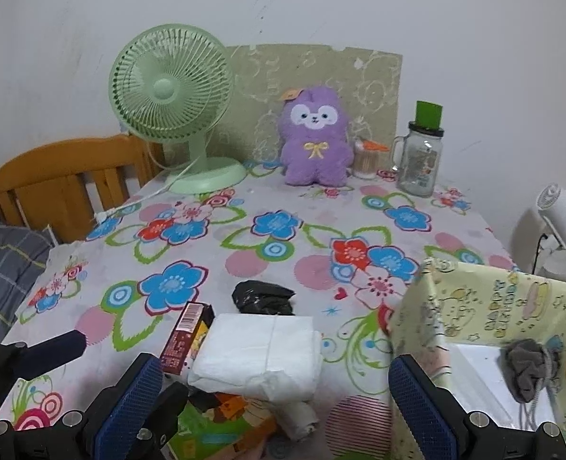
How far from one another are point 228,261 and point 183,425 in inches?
8.78

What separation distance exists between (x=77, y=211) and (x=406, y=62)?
99.1cm

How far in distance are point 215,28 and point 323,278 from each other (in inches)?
22.91

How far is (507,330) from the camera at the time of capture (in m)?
0.203

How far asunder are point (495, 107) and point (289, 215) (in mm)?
587

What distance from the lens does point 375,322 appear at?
10.72 inches

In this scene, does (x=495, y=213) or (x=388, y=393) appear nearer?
(x=388, y=393)

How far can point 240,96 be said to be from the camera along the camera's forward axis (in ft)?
2.016

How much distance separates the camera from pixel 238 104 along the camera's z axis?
0.624 meters

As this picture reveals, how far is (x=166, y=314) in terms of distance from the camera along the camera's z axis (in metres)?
0.281

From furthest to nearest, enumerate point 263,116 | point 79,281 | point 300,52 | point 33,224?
point 33,224, point 263,116, point 300,52, point 79,281

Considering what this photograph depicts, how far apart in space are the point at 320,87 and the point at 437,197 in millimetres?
331

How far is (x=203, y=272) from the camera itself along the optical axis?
341mm

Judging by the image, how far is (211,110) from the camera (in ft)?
1.478

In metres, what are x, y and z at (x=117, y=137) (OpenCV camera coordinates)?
(-0.413, -0.251, 0.637)

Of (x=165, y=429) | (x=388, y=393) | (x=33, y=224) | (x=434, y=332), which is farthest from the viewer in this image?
(x=33, y=224)

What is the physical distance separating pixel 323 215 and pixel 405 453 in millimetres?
363

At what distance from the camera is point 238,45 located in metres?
0.551

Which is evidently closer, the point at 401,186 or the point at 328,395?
the point at 328,395

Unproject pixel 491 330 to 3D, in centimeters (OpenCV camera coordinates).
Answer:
(19.4, 8.3, 20.7)

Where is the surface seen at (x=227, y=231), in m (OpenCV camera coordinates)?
(-0.079, 0.002, 0.419)

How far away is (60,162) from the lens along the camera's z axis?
26.59 inches

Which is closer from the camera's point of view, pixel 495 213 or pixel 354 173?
pixel 354 173
